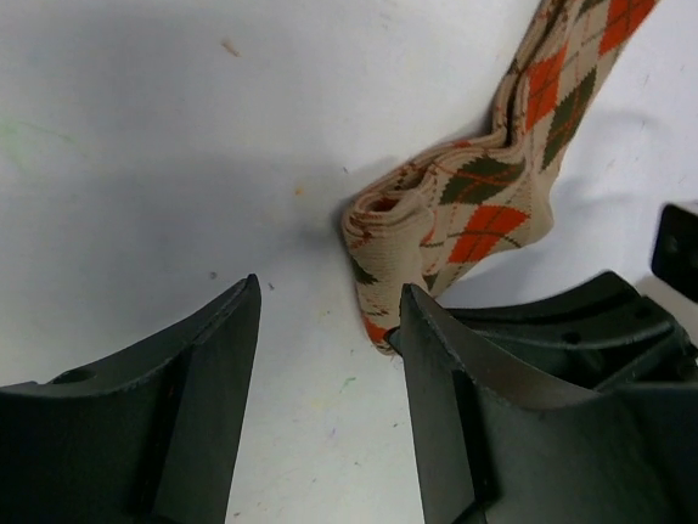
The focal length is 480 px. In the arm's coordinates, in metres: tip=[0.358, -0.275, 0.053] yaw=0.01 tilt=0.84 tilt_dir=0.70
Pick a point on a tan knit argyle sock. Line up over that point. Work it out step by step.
Tan knit argyle sock: pixel (469, 198)
Where the gripper would land: (262, 251)
Offset right in the image: about 0.108 m
Offset up in the image: about 0.003 m
Image right, in the arm's axes = (cos(yaw), sin(yaw)) = (cos(0.01), sin(0.01)) = (1.000, 0.010)
Image up, in the arm's axes = (-sin(yaw), cos(yaw)) = (-0.010, 1.000)
Move = offset right * image right + offset up * image up = 0.108 * (1.000, 0.010) + 0.003 * (-0.010, 1.000) = (0.108, 0.004) m
Goal = tip + move = (0.358, -0.275) + (0.108, 0.004) = (0.466, -0.271) m
Length of the move = sqrt(0.108^2 + 0.004^2) = 0.108 m
Lined up before the move (within 0.02 m)? 0.108 >= 0.02, so no
